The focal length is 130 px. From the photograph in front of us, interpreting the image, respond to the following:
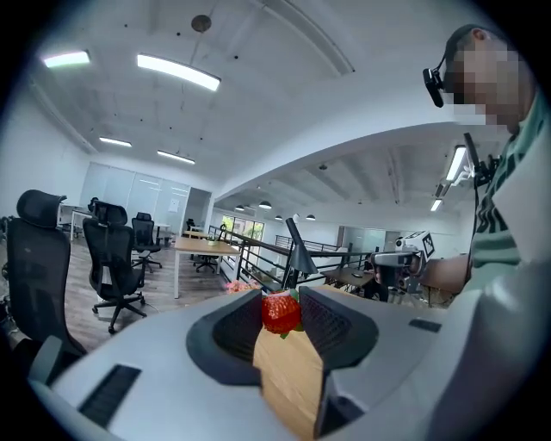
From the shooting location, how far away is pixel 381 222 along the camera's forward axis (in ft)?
17.536

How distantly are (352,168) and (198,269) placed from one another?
5.163 meters

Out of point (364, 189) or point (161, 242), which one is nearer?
point (161, 242)

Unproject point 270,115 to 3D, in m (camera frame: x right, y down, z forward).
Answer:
(-0.174, -2.446, 2.445)

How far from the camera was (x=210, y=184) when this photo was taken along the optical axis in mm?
4948

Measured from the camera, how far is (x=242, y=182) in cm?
300.7

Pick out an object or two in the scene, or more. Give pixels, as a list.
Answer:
- red strawberry [278, 313]

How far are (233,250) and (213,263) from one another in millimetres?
1280

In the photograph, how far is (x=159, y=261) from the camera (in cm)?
239.4

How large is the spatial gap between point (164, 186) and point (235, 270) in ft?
14.394

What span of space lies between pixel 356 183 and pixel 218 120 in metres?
5.194

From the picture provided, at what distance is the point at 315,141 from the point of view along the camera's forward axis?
4.610ft

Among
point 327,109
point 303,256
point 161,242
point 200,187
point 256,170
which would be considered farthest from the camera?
point 200,187

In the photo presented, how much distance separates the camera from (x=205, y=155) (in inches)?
176.58

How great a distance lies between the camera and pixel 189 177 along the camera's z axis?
4.363 meters

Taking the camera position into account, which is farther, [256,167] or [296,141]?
[256,167]

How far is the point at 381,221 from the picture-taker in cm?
534.6

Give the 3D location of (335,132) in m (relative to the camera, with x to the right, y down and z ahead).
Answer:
(0.628, -1.012, 1.195)
